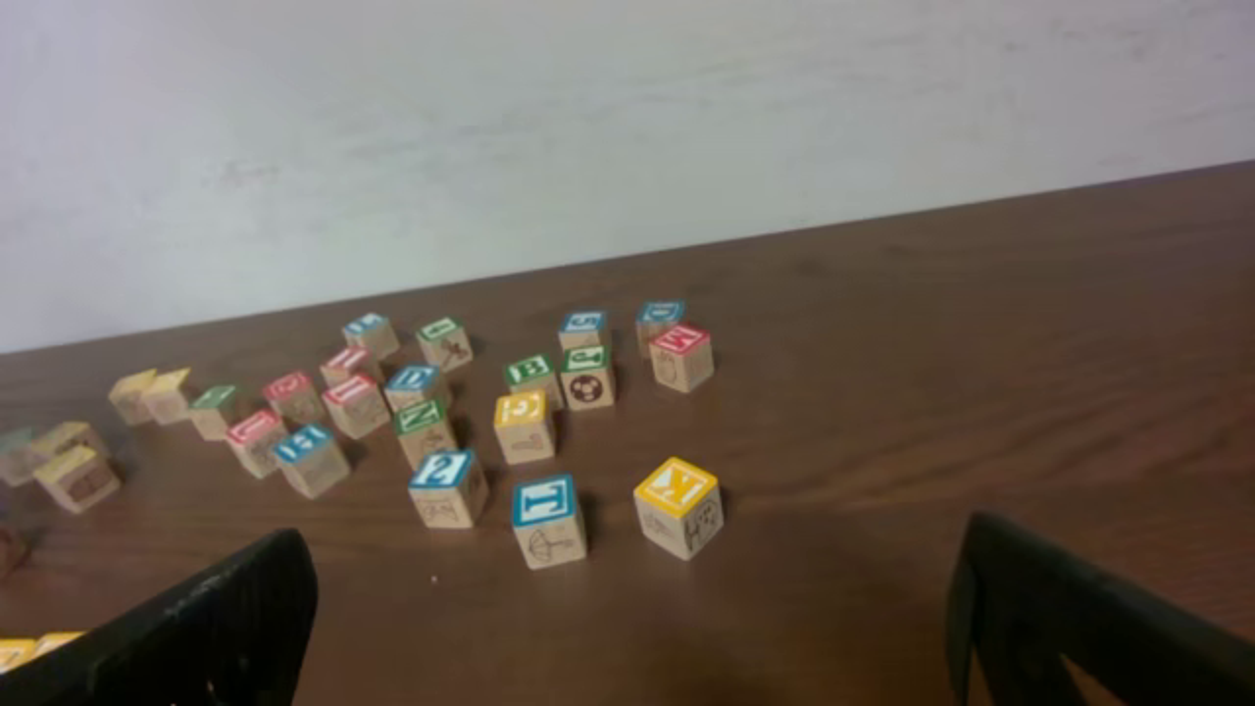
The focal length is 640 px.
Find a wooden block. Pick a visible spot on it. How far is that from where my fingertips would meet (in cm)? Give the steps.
Where the fingertips would meet: at (620, 583), depth ~ 9.5 cm
Wooden block: at (677, 493), depth ~ 29.4 cm
Forward = object depth - fingertip depth = 29.4 - 9.5 = 19.9 cm
Right of the fingertips ~ 2.6 cm
Down from the fingertips ~ 3.1 cm
Distance = sqrt(forward**2 + right**2 + down**2) = sqrt(19.9**2 + 2.6**2 + 3.1**2) = 20.3 cm
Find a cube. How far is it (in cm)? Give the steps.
Pixel: (546, 516)
Opposite edges: (537, 480), (558, 564)
Apparent size = sqrt((558 - 537)**2 + (564 - 480)**2) = 87 px
True size ~ 4.1 cm
Depth = focal length * true size / apparent size = 640 * 4.1 / 87 = 30.2 cm
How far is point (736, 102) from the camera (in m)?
0.544
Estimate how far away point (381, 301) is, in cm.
64.0
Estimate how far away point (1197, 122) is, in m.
0.536
